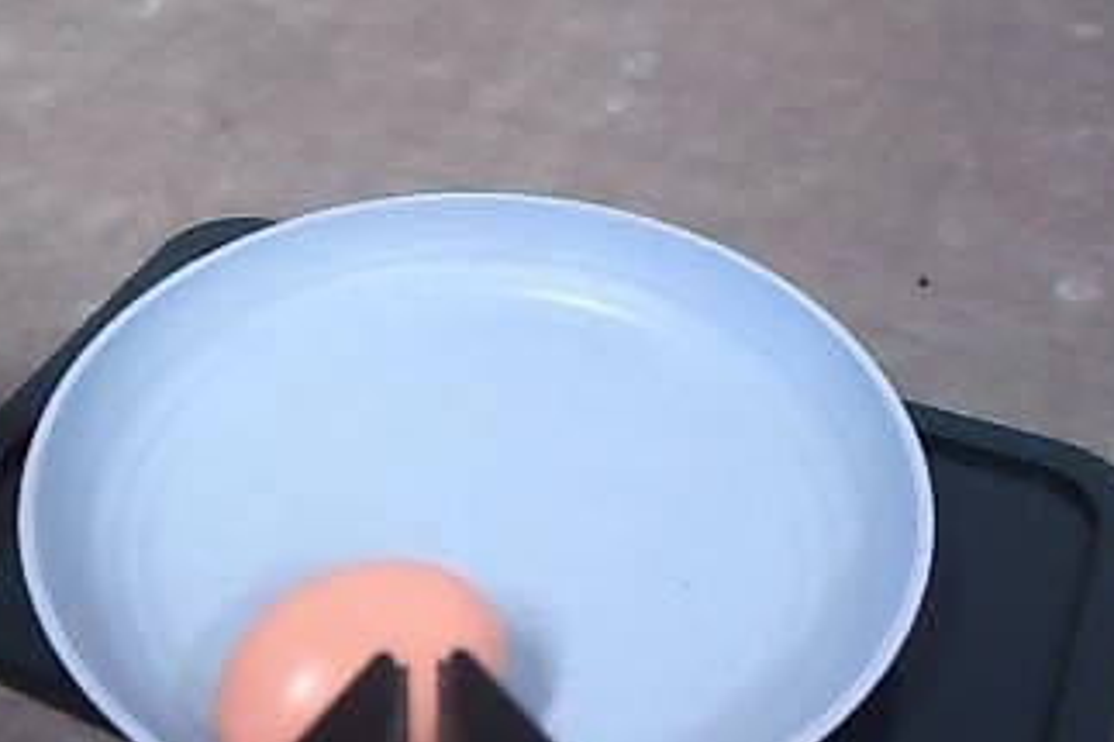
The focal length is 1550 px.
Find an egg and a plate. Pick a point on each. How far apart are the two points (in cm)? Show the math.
Egg: at (398, 605), depth ≈ 29.6 cm
Plate: at (574, 405), depth ≈ 39.0 cm
Difference in the image plane ≈ 5.4 cm
Depth difference = 39.0 − 29.6 = 9.4 cm
Total distance = √(difference in the image plane² + depth difference²) = √(5.4² + 9.4²) = 10.8 cm
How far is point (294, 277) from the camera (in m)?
0.41
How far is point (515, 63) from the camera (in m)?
0.54
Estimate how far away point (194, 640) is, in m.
0.33
